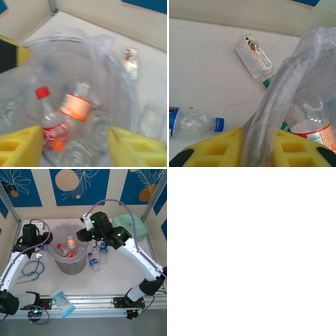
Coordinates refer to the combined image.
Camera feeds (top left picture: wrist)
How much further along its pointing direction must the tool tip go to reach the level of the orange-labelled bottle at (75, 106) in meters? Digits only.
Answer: 0.148
